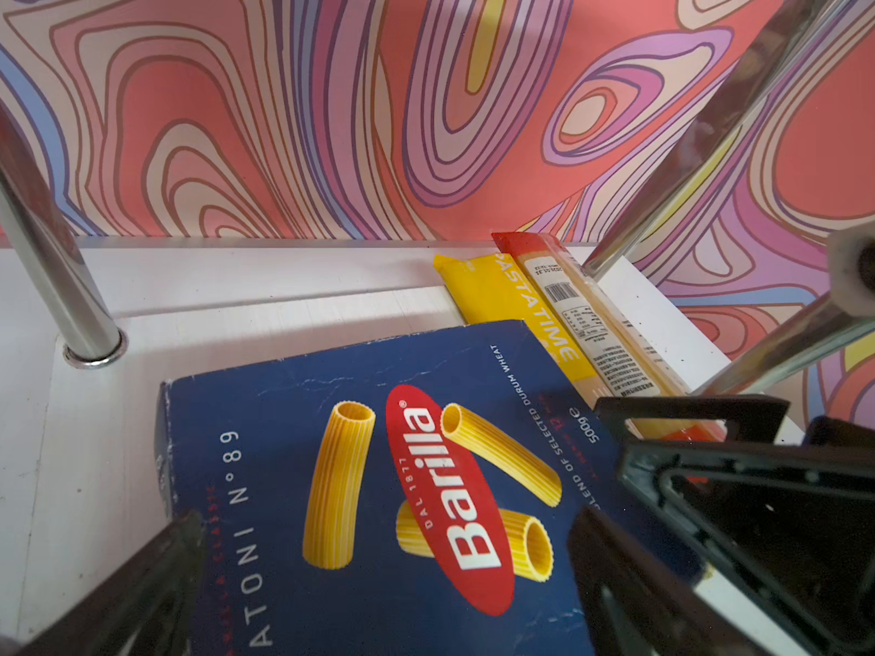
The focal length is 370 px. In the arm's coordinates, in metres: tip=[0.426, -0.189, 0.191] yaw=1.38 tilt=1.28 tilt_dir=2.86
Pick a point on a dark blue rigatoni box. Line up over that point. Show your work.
Dark blue rigatoni box: at (394, 599)
Spot straight below the gripper: (345, 579)
Error right in the image ~ 0.016 m
Error up in the image ~ -0.004 m
Image right, in the arm's axes = (cos(yaw), sin(yaw)) = (cos(1.38), sin(1.38)) = (0.190, 0.982)
Image up, in the arm's axes = (-sin(yaw), cos(yaw)) = (-0.982, 0.190)
Move = error right * image right + error up * image up = 0.016 * (0.190, 0.982) + (-0.004) * (-0.982, 0.190) = (0.007, 0.015) m
Goal = tip + move = (0.426, -0.189) + (0.007, 0.015) = (0.433, -0.174) m
Length of the move = sqrt(0.007**2 + 0.015**2) = 0.017 m
Lined up already (within 0.02 m)? 0.017 < 0.02, so yes
